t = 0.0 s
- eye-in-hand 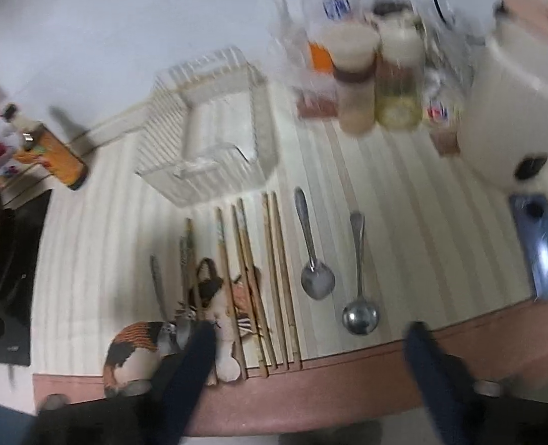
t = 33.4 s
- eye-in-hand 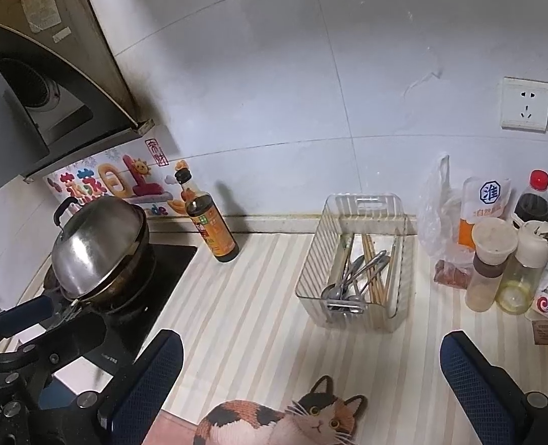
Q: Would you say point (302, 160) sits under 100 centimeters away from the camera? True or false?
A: true
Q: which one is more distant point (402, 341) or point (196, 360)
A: Point (196, 360) is deeper.
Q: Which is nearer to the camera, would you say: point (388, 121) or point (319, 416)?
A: Should be point (319, 416).
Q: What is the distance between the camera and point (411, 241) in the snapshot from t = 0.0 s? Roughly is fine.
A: It's roughly 35 centimeters from the lens.
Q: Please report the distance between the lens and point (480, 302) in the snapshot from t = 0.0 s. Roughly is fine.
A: Maybe 30 centimeters.
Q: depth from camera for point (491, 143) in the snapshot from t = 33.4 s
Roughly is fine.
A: Looks like 42 centimeters.
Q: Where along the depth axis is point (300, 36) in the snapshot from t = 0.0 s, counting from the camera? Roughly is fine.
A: I'd estimate 43 centimeters.
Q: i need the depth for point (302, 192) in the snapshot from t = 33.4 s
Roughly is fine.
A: Around 66 centimeters.
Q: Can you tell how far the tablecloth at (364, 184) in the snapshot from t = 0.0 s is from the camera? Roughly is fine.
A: That's 40 centimeters.
